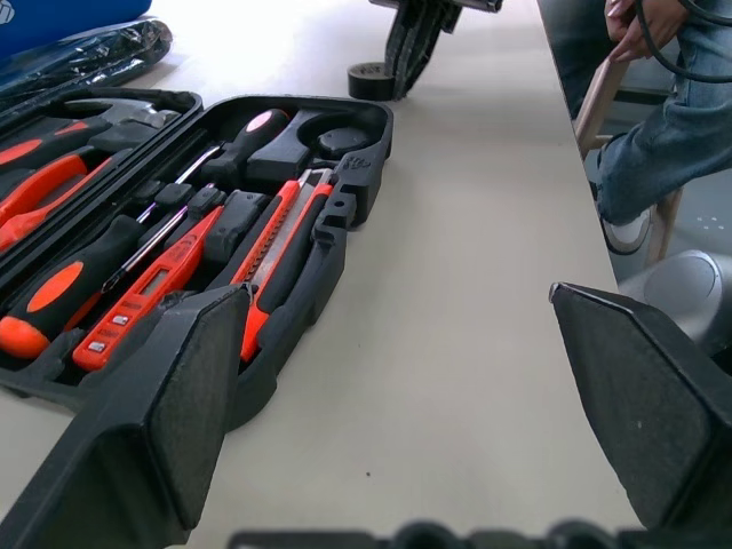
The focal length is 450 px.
The spot at (686,343) and the spot at (634,175) differ in depth, and the closer of them is the spot at (686,343).
In camera coordinates, the spot at (127,260) has a depth of 0.229m.
The distance between the camera and the spot at (689,373) comes out to 0.063m.
Taking depth into account, the spot at (689,373) and the spot at (60,351) are 0.201m apart.
The range from the camera to the spot at (168,404) is 0.062m.
With the spot at (60,351) set to zero depth, the spot at (681,113) sits at 0.632m.
